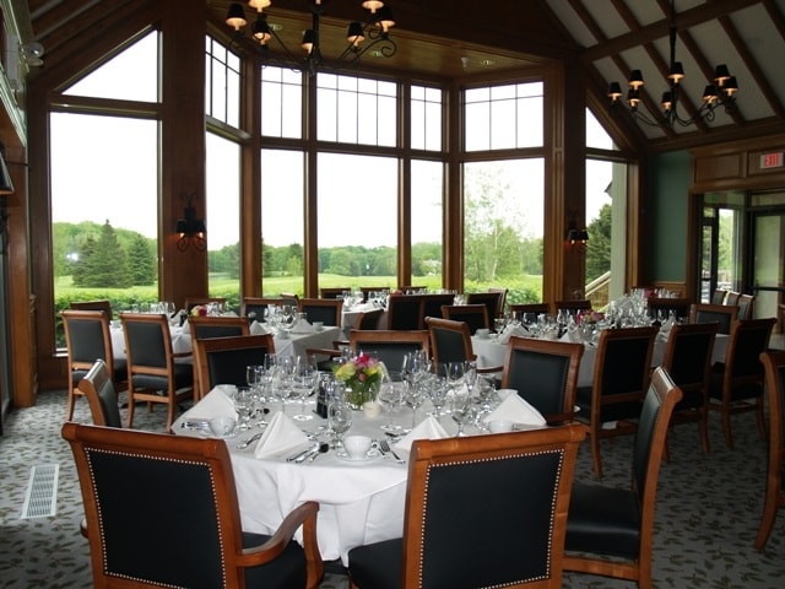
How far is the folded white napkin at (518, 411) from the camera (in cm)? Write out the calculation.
Edge pixels: (484, 419), (546, 423)
Physical span: about 25.9 cm
Span in pixels = sqrt((546 - 484)^2 + (423 - 419)^2) = 62 px
Focal length: about 710 px
Distance from the camera = focal length * physical span / span in pixels = 710 * 25.9 / 62 = 296.6 cm
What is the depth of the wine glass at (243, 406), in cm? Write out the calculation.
Edge pixels: (243, 387), (245, 429)
Physical span: about 18.0 cm
Span in pixels = sqrt((245 - 243)^2 + (429 - 387)^2) = 42 px
Distance from the camera = focal length * physical span / span in pixels = 710 * 18.0 / 42 = 304.3 cm
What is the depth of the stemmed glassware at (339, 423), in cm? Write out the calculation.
Edge pixels: (339, 397), (339, 448)
Physical span: about 19.3 cm
Span in pixels = 448 - 397 = 51 px
Distance from the camera = focal length * physical span / span in pixels = 710 * 19.3 / 51 = 268.7 cm
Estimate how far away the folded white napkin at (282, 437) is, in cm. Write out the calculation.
Edge pixels: (256, 443), (310, 443)
Physical span: about 19.4 cm
Span in pixels = 310 - 256 = 54 px
Distance from the camera = focal length * physical span / span in pixels = 710 * 19.4 / 54 = 255.1 cm
